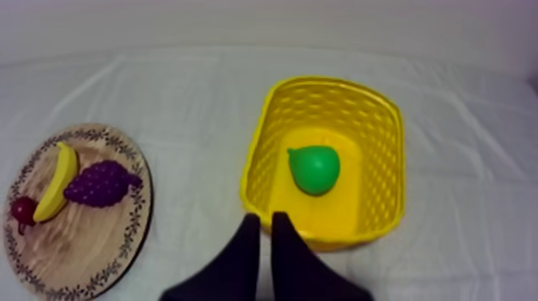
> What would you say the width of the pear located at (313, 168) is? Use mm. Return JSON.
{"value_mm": 63}
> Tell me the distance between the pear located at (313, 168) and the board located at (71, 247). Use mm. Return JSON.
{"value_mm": 370}
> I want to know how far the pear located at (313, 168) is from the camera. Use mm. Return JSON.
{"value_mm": 389}
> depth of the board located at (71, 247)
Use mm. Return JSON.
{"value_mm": 370}
